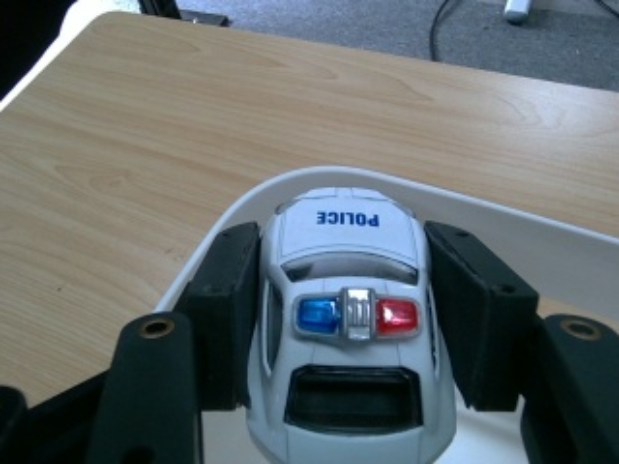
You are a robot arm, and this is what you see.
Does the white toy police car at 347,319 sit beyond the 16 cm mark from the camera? no
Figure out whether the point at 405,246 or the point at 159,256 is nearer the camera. point at 405,246
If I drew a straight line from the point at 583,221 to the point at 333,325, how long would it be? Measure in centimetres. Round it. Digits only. 27
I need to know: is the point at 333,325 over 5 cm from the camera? yes
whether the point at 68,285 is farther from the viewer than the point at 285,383 yes
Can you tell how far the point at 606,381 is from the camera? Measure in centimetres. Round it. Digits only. 6
